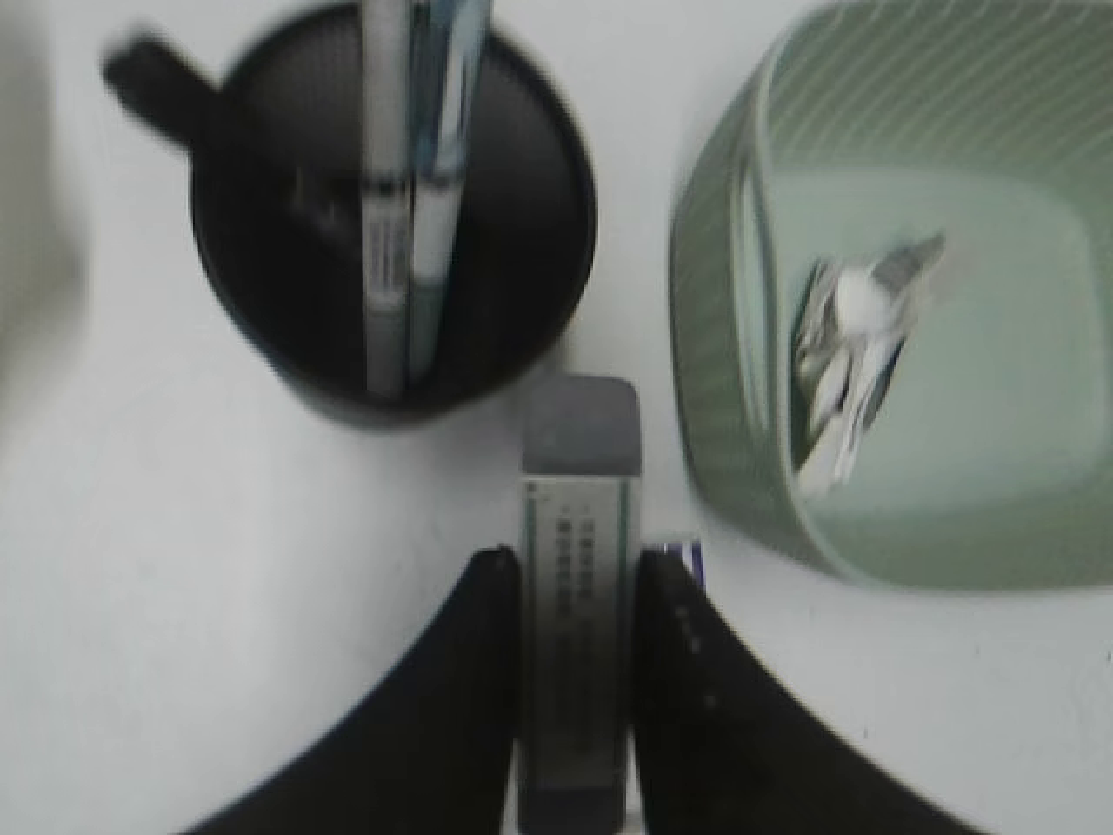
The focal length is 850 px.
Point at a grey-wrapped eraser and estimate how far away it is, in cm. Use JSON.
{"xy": [583, 522], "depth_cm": 10.5}
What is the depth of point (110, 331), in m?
0.263
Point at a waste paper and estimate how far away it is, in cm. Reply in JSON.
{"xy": [861, 359], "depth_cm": 30.8}
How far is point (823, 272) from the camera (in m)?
0.319
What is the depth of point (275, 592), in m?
0.264
